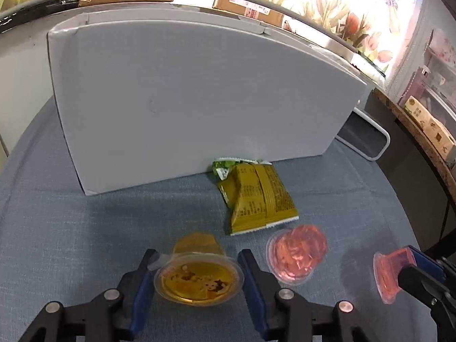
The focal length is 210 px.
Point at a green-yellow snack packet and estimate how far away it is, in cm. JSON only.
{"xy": [257, 199], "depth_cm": 14.6}
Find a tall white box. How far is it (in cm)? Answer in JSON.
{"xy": [189, 101], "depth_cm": 11.3}
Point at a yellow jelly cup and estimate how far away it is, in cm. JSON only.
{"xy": [198, 279], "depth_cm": 10.1}
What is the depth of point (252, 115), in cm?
14.1
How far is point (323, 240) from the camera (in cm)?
12.7
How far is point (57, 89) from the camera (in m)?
0.073
